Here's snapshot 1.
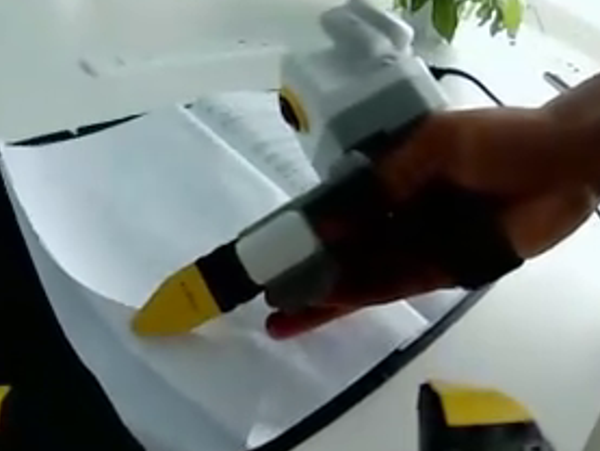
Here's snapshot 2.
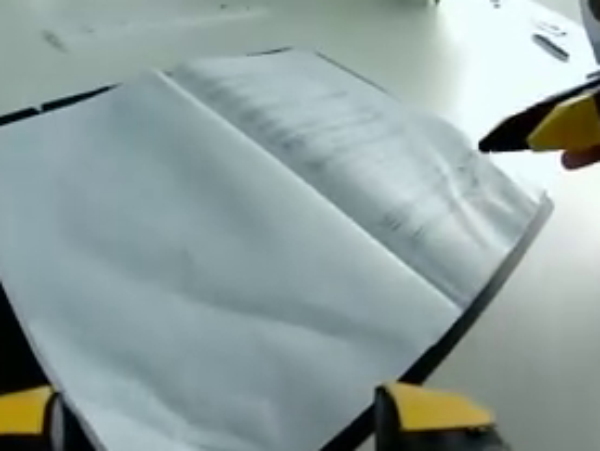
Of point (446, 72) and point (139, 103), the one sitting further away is point (446, 72).
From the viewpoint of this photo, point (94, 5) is 0.49 m away.
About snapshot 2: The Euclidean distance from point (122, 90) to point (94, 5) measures 0.27 m.
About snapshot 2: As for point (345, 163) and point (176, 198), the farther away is point (345, 163).
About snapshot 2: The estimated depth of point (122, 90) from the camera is 0.33 m.
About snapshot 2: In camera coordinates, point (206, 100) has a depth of 0.34 m.
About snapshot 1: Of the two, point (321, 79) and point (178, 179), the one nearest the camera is point (321, 79).
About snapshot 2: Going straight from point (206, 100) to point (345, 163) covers 0.12 m.
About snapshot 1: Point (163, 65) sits 0.51 m from the camera.
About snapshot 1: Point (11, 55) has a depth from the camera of 0.46 m.
